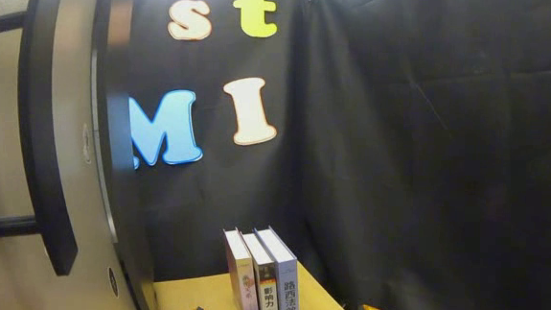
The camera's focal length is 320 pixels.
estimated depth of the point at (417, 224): 76.0 centimeters
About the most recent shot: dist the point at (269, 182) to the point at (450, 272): 66.5 centimeters
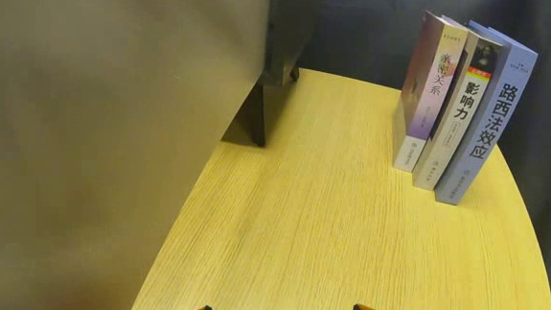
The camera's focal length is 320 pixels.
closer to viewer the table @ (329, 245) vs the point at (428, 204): the table @ (329, 245)
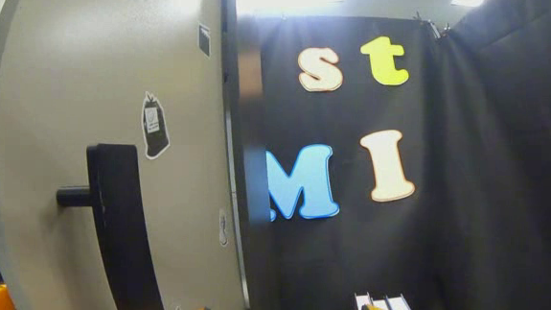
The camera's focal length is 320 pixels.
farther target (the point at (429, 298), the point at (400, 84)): the point at (400, 84)
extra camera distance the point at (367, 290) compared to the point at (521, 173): 18.7 centimeters
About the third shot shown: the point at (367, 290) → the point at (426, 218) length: 33.8 centimeters
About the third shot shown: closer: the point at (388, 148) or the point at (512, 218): the point at (512, 218)
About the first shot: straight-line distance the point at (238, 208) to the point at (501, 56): 92.9 centimeters
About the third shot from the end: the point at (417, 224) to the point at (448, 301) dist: 27.0 centimeters
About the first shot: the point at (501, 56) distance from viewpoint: 54.3 centimeters
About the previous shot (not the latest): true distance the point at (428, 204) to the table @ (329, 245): 14.5 centimeters
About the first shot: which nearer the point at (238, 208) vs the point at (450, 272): the point at (450, 272)
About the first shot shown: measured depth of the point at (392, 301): 77.5 centimeters
